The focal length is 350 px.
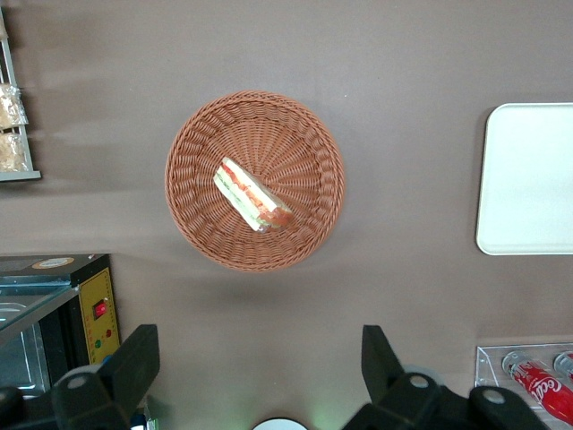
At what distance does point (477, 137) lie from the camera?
0.599 meters

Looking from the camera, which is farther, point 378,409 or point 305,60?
point 305,60

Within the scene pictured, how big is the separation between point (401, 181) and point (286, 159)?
8.14 inches

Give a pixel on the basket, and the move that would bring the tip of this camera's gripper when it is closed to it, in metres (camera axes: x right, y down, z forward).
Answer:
(291, 161), offset (0.016, -0.152, 0.433)

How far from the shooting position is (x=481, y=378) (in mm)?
684

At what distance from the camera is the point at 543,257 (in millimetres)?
637

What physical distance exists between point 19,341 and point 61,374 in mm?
86

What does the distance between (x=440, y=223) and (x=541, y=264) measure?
0.686ft

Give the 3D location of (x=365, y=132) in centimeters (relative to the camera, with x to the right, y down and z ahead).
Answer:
(13.3, -15.1, 59.9)

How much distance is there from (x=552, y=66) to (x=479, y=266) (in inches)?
14.11

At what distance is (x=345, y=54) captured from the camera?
0.576 meters

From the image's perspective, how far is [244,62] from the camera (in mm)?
580

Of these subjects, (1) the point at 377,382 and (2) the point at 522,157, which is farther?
(2) the point at 522,157

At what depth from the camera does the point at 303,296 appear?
656 millimetres

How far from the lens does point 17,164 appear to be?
1.876 ft

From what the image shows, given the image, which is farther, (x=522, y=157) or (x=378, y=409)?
(x=522, y=157)

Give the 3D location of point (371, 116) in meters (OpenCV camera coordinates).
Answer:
(0.141, -0.178, 0.594)

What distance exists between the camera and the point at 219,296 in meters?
0.658
